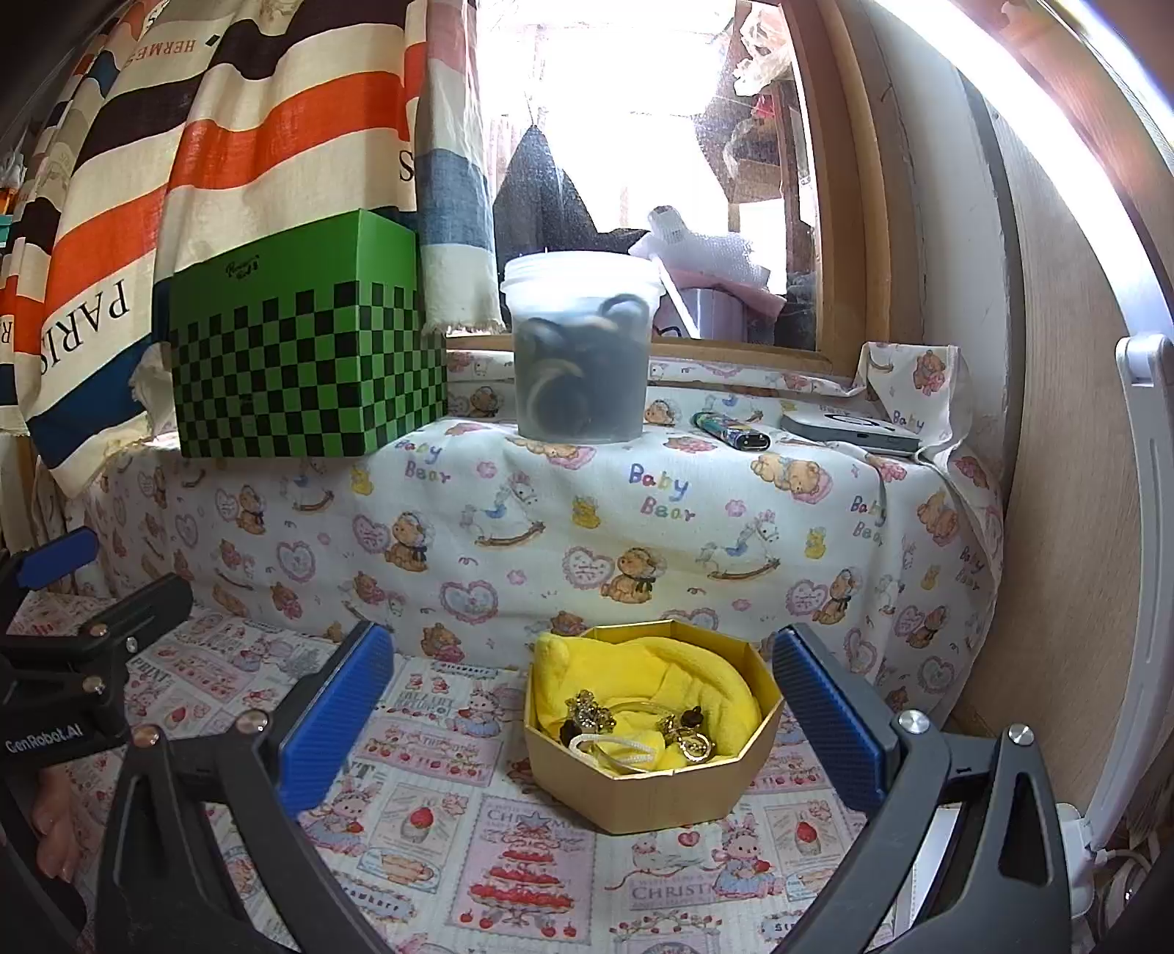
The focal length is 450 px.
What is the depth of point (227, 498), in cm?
25.0
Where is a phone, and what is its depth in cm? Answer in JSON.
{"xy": [808, 422], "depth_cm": 26.3}
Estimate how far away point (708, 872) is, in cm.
12.7
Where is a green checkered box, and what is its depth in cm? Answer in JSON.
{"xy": [299, 346], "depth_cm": 19.6}
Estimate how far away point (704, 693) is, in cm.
21.3
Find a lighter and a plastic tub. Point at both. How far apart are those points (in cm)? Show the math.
Lighter: at (739, 435), depth ≈ 23.9 cm
Plastic tub: at (580, 310), depth ≈ 22.0 cm
Offset across the image ≈ 10.9 cm
Depth offset = 23.9 - 22.0 = 1.9 cm
Straight-line distance = √(offset across the image² + depth offset²) = √(10.9² + 1.9²) = 11.1 cm
